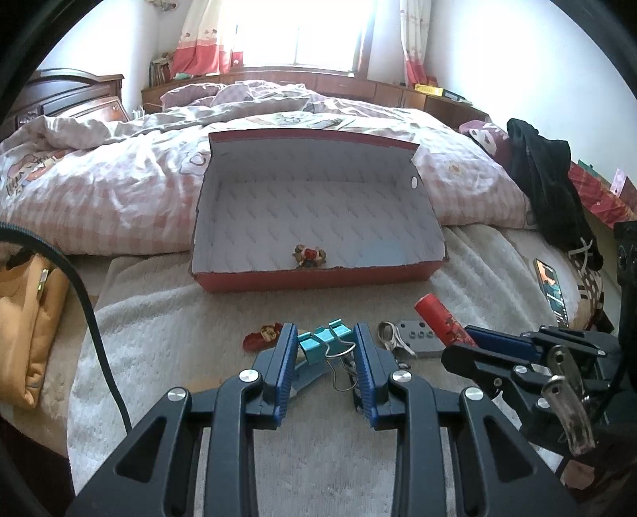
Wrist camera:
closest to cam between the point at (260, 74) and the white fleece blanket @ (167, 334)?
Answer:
Pretty sure it's the white fleece blanket @ (167, 334).
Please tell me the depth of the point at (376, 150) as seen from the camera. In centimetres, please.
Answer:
It's about 30.0 cm away.
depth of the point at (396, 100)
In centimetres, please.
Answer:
About 203.4 cm.
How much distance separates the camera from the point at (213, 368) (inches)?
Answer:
7.4 in from the camera.
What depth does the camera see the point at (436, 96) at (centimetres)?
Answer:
The point at (436, 96) sits about 170.7 cm away.
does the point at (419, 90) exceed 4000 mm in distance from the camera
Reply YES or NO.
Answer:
NO
